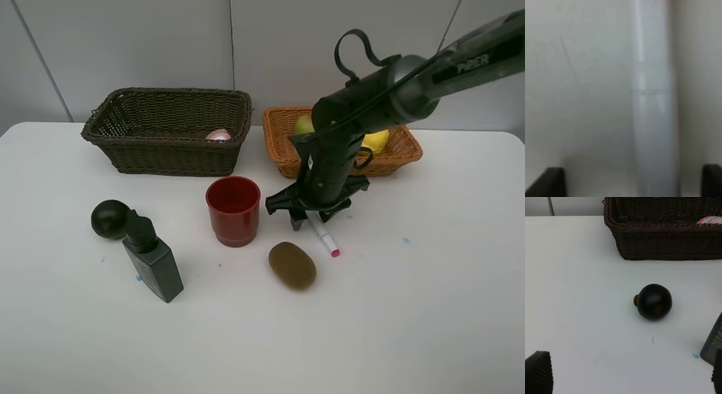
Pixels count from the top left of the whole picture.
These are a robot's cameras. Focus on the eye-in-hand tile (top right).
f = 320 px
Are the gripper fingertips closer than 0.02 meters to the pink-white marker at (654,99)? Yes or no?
No
